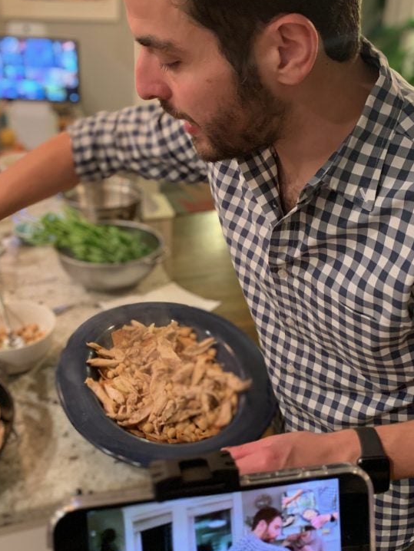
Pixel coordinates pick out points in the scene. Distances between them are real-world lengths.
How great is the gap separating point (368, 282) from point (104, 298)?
544 millimetres

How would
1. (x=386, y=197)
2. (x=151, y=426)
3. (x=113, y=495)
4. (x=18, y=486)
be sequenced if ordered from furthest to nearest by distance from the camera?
1. (x=18, y=486)
2. (x=386, y=197)
3. (x=151, y=426)
4. (x=113, y=495)

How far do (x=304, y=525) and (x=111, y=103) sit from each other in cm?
181

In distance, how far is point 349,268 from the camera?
0.64 m

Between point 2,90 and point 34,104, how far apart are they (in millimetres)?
214

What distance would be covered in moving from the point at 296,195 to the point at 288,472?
35 centimetres

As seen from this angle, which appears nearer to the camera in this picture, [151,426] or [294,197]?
[151,426]

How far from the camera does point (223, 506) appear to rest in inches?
16.6

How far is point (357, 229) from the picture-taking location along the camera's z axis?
2.09 feet

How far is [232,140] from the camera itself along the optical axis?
0.58m

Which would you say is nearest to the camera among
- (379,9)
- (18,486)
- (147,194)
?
(18,486)

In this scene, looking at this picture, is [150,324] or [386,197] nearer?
[150,324]

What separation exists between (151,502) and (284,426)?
478mm

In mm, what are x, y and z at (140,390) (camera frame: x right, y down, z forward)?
(-56, 96, 474)

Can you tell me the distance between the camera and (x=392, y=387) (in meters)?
0.71

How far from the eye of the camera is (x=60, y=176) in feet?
3.12

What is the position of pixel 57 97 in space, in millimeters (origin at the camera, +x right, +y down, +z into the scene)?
(-562, -668, 2108)

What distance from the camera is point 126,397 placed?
480mm

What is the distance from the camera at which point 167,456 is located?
49cm

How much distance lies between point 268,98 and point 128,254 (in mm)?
539

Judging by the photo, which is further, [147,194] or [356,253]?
[147,194]

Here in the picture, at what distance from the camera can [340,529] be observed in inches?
18.2

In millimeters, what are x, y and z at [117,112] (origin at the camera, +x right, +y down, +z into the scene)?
(-157, -286, 982)
